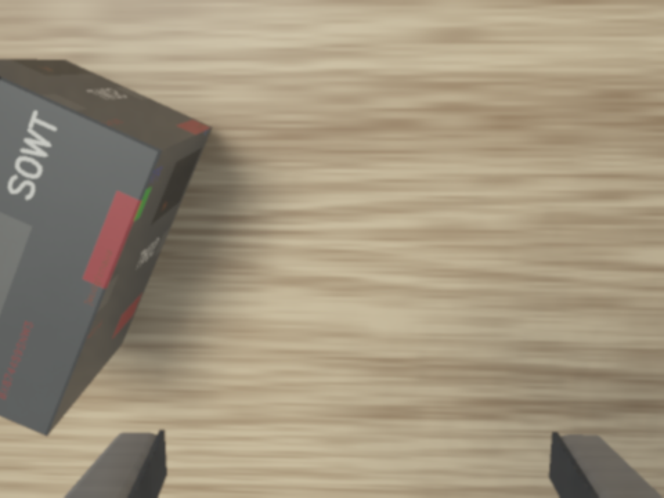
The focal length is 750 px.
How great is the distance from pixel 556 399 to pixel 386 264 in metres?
0.095

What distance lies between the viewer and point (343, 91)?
0.299 meters

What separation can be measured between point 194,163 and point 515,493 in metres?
0.201

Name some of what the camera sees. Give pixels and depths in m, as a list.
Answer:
- box [32, 235]: 0.227 m

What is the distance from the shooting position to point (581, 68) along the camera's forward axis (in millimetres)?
295

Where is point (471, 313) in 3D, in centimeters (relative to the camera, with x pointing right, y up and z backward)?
(5.8, -2.7, -31.9)

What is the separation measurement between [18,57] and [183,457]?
0.185 m

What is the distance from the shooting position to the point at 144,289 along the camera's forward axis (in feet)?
1.044

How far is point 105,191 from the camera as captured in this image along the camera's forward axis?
0.223 metres

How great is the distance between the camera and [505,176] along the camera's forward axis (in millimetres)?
305

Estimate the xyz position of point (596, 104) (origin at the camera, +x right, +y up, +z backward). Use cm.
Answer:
(10.3, 5.6, -29.8)

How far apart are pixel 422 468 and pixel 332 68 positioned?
178 mm

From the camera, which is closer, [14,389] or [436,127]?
[14,389]

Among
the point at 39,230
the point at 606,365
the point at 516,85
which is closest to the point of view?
the point at 39,230

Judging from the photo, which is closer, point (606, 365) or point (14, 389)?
point (14, 389)

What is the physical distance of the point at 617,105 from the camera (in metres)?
0.298

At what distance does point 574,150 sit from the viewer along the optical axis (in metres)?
0.302

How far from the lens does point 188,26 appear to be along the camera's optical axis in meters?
0.294
